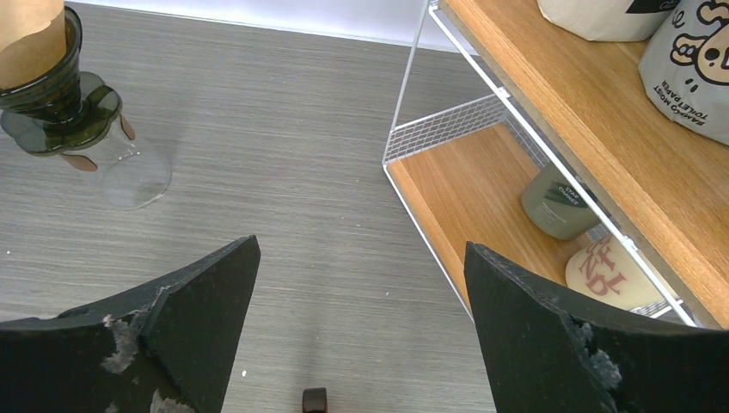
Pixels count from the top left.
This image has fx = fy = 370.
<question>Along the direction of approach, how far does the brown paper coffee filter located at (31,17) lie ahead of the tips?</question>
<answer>180 millimetres</answer>
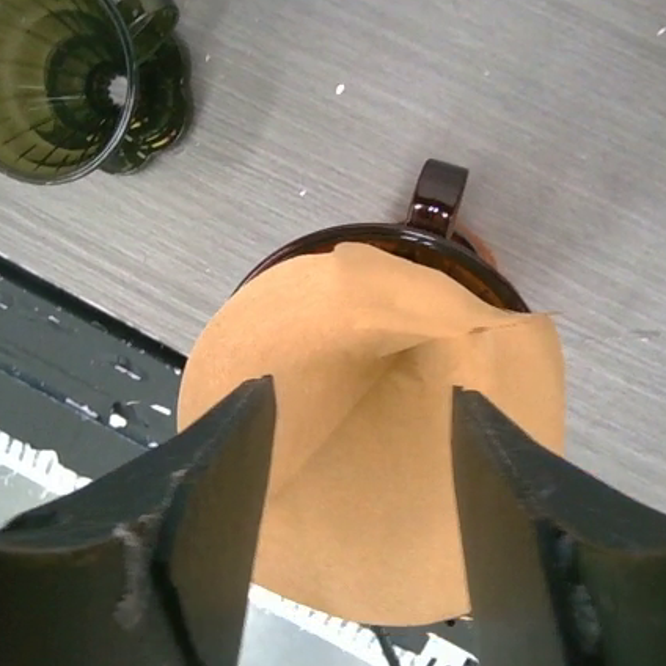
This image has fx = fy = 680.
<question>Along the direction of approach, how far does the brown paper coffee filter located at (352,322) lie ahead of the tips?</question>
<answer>24 millimetres</answer>
